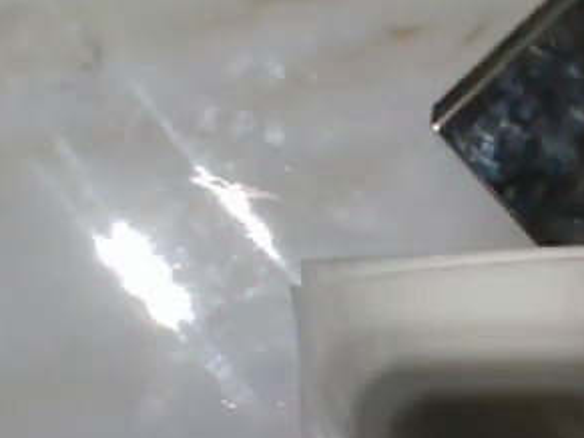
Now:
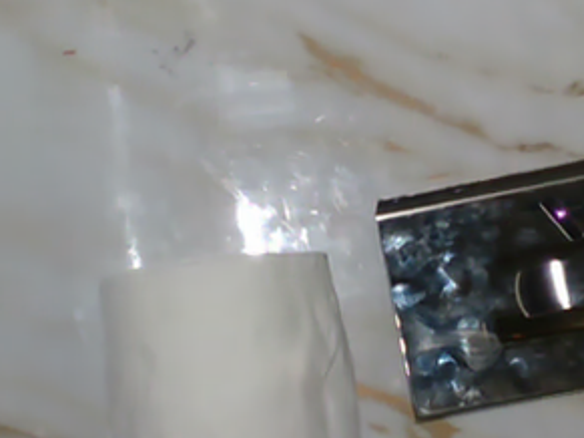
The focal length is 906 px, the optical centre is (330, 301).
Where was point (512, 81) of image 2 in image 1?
out of view
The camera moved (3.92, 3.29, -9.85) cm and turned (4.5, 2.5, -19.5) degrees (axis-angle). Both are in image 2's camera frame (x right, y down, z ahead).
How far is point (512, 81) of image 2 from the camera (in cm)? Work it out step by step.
In image 1: out of view, so can't triangulate
Depth ≈ 42.1 cm
